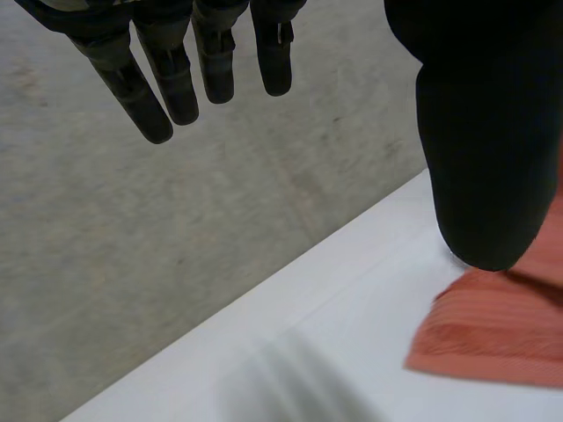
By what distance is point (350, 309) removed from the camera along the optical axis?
1.211ft

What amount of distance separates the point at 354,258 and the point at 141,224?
30.8cm

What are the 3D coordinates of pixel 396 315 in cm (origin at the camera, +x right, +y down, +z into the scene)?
(10.6, 9.5, 32.2)

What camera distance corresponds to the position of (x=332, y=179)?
0.604m

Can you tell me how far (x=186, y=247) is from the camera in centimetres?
52.5

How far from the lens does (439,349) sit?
0.857ft

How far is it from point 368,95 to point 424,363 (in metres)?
0.487

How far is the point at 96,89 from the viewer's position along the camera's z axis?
0.467 metres

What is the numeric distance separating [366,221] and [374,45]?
31.8cm

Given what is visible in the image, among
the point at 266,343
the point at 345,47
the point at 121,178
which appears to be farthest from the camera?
the point at 345,47

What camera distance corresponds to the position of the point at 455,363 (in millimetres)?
243

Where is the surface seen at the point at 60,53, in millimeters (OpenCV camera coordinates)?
(-293, -213, 451)

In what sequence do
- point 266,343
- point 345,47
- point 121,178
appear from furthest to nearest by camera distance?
point 345,47 > point 121,178 > point 266,343

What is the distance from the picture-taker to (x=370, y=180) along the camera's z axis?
631mm

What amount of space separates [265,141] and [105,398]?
1.435 feet

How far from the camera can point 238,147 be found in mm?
543

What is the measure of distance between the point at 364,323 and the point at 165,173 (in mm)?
348

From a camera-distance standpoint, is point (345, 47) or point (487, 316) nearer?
point (487, 316)

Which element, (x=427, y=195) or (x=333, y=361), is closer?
(x=333, y=361)

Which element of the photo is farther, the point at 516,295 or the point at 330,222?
the point at 330,222

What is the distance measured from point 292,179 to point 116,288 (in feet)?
1.035

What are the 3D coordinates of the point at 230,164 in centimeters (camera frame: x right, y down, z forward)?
(-8.0, -7.7, 54.1)

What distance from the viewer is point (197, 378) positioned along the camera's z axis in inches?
15.50
